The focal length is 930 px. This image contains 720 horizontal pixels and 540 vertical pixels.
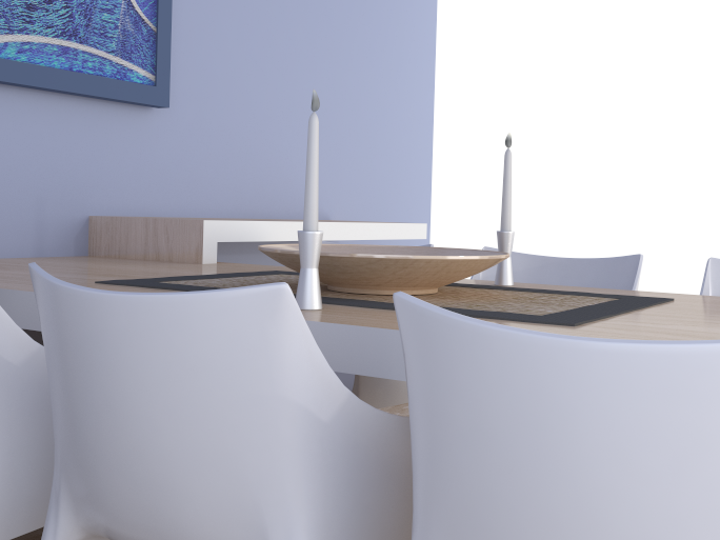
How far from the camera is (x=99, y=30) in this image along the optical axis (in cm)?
274

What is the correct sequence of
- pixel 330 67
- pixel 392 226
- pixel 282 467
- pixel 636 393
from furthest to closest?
1. pixel 330 67
2. pixel 392 226
3. pixel 282 467
4. pixel 636 393

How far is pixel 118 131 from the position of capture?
2918 millimetres

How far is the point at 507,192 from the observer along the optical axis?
6.89 ft

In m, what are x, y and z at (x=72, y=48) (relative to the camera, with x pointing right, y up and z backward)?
(-0.82, 0.63, -2.66)

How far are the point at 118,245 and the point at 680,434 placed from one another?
7.35ft

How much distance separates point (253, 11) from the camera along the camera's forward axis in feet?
11.2

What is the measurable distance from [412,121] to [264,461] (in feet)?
11.5

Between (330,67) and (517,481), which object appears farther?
(330,67)

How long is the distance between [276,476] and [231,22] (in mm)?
2529

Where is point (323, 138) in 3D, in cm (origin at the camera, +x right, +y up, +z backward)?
(-15, 55, -385)

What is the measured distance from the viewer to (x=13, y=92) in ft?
8.49

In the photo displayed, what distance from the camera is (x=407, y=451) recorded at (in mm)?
1285

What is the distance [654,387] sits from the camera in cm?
78

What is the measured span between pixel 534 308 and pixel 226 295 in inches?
26.8

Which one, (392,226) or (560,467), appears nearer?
(560,467)

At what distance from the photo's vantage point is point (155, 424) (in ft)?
3.66

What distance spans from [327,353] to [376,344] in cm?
8

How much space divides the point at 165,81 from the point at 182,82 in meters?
0.17

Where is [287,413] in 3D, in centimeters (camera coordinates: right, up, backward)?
(-8, -16, -108)

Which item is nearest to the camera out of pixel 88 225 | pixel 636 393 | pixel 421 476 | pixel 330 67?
pixel 636 393

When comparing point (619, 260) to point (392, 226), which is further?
point (392, 226)

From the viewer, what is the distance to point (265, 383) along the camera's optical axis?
107 centimetres
